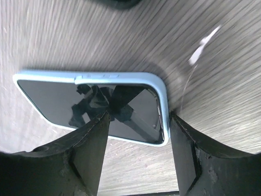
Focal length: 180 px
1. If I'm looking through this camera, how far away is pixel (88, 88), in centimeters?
14.4
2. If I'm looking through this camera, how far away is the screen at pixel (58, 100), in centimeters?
17.6
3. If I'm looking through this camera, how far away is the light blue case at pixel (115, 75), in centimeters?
13.1
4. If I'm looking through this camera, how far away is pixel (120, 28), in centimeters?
11.1
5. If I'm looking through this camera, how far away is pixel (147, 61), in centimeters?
12.0
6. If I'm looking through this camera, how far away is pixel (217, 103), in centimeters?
12.1
